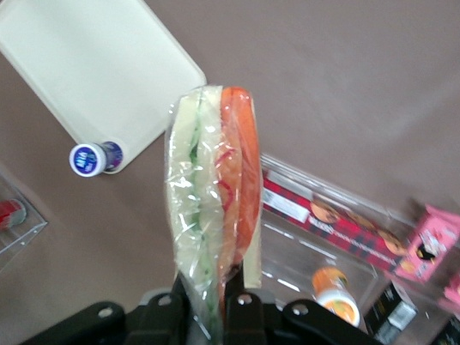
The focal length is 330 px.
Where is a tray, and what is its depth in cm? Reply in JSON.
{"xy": [87, 46], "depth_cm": 59.6}
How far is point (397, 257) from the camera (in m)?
0.450
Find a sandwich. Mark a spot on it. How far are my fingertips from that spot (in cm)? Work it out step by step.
Where the fingertips would meet: pixel (215, 272), depth: about 15.5 cm
Sandwich: pixel (214, 184), depth: about 13.6 cm
Forward = object depth - fingertip depth = 13.6 - 15.5 = -1.9 cm
Right of the fingertips: about 0.1 cm
Down from the fingertips: about -4.2 cm
Total distance = sqrt(forward^2 + right^2 + down^2) = sqrt((-1.9)^2 + 0.1^2 + (-4.2)^2) = 4.6 cm
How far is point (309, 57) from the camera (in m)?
0.544
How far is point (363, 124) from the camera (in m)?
0.544
